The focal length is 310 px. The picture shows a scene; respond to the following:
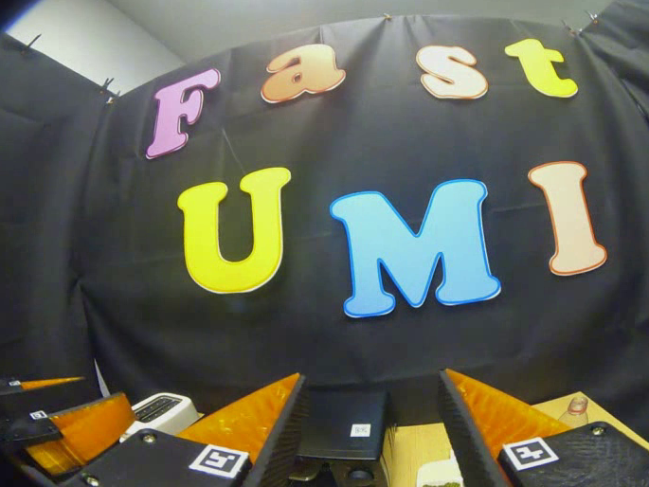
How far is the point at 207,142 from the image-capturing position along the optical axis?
2.500 feet

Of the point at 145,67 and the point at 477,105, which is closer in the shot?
the point at 477,105

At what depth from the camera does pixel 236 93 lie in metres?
0.768

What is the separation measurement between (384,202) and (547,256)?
398mm

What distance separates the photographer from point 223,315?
2.304ft

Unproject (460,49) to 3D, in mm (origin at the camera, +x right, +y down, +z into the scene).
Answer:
(367, -647, 641)

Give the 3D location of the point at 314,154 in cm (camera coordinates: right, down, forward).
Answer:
(-2.8, -23.5, 68.6)

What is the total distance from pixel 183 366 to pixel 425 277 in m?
0.692

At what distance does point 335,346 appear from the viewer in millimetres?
638

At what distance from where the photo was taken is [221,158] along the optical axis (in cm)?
74.4

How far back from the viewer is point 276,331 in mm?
671

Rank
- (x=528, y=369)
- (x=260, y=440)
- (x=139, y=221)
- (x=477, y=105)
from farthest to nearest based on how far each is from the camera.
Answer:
(x=139, y=221)
(x=477, y=105)
(x=528, y=369)
(x=260, y=440)

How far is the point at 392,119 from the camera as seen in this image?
0.654 meters

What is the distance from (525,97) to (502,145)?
209 millimetres

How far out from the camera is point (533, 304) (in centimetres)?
53.9

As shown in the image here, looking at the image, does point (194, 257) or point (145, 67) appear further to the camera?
point (145, 67)

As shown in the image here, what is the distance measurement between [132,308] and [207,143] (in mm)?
578

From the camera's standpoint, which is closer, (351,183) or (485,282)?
(485,282)

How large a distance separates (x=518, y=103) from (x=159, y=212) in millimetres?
1022

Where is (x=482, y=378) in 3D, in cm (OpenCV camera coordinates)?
(35.0, 35.1, 55.7)

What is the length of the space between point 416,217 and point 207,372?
2.272ft

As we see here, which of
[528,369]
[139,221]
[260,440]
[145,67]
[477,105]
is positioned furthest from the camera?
[145,67]

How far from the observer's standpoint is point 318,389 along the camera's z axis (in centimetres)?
63.8
